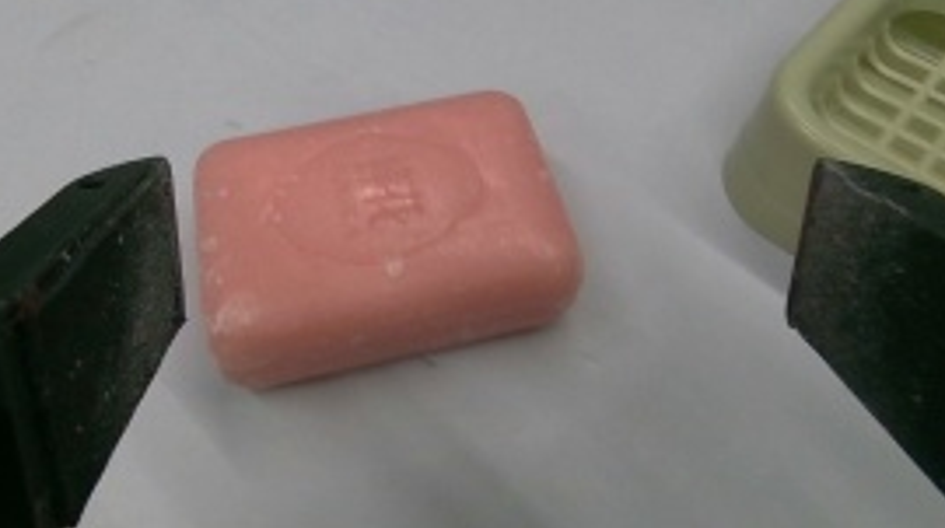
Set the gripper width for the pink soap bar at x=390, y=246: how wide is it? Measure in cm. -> 7.3
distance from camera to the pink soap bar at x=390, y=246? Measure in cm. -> 15.2
